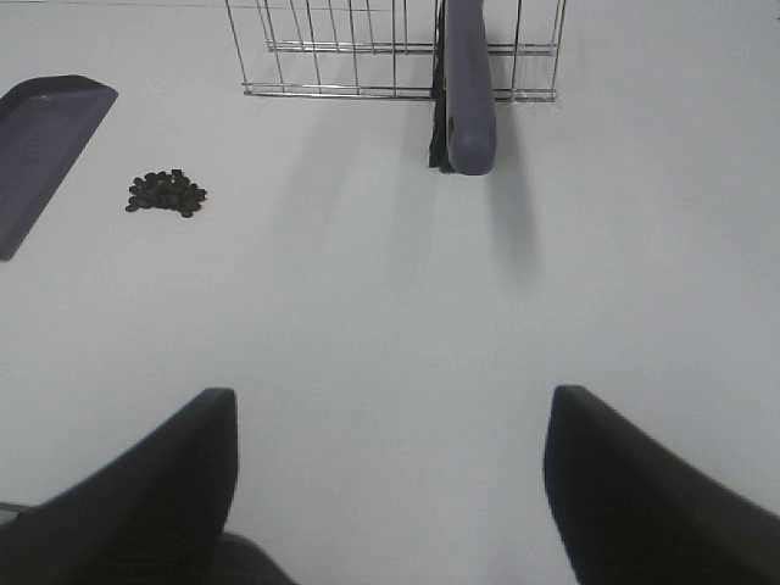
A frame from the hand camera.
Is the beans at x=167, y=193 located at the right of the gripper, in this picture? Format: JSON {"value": false}
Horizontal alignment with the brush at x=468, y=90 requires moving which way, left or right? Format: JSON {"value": "right"}
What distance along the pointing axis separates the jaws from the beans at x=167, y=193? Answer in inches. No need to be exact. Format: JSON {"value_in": 16}
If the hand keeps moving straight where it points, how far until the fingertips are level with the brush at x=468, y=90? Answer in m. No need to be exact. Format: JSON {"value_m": 0.26}
